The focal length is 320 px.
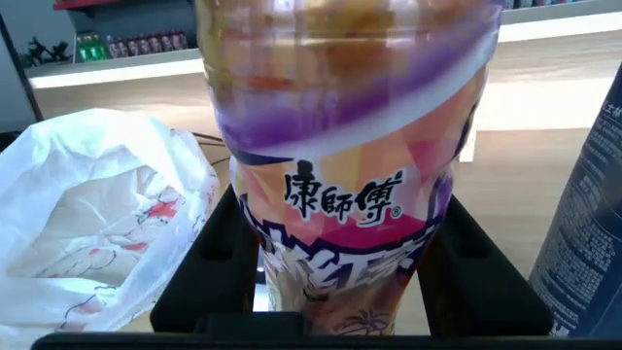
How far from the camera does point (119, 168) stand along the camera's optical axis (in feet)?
1.587

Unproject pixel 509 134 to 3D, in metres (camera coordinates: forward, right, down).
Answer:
(0.485, 0.311, -0.059)

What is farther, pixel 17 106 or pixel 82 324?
pixel 17 106

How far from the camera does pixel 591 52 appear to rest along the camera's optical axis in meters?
0.405

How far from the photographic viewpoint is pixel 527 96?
44.6 centimetres

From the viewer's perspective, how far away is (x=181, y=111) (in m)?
0.603

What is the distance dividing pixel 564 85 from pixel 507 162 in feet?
0.410

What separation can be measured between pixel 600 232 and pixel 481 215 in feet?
0.659

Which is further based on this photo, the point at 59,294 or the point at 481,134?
the point at 481,134

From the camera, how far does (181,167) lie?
1.398 feet

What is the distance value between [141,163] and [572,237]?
50.7cm

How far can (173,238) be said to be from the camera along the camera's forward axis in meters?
0.342

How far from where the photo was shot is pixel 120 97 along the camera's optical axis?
606 mm

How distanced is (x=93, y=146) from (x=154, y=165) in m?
0.084

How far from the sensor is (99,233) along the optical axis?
0.425 m

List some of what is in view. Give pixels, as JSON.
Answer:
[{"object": "bottle", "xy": [339, 146]}]

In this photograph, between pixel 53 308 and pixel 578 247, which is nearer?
pixel 578 247

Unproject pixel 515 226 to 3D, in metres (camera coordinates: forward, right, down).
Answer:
(0.343, 0.227, 0.057)
